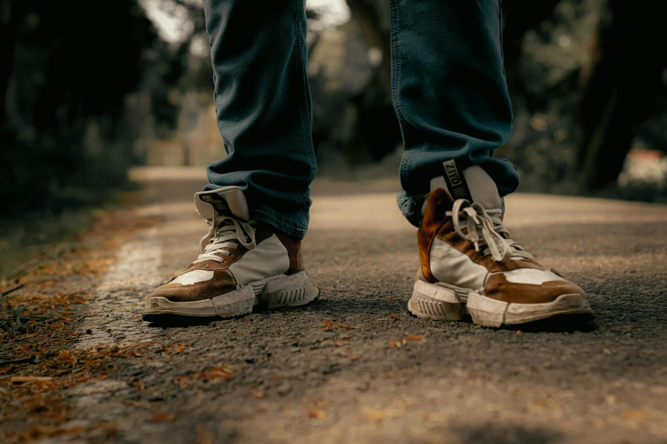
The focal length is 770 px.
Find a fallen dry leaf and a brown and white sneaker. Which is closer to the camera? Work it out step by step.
Fallen dry leaf: at (207, 376), depth ≈ 94.1 cm
Brown and white sneaker: at (481, 260), depth ≈ 111.0 cm
Depths: 94.1 < 111.0
Closer to the camera: fallen dry leaf
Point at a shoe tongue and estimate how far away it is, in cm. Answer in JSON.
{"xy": [469, 185], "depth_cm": 113.6}
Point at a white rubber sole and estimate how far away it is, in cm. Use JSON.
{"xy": [485, 306], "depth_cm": 107.4}
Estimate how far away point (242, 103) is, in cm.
126.4
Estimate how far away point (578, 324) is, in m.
1.04
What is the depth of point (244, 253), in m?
1.24
